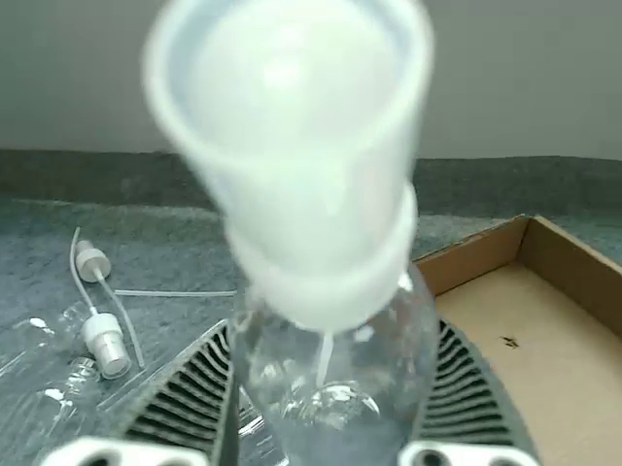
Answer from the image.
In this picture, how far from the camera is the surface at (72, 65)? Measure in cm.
46.8 centimeters.
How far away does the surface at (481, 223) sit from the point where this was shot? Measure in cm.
38.1 centimeters.
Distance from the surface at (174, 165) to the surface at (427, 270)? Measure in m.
0.323 meters.
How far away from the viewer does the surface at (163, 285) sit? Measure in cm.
34.6 centimeters.
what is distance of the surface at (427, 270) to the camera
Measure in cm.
29.8 centimeters.
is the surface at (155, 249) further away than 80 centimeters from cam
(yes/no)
No.
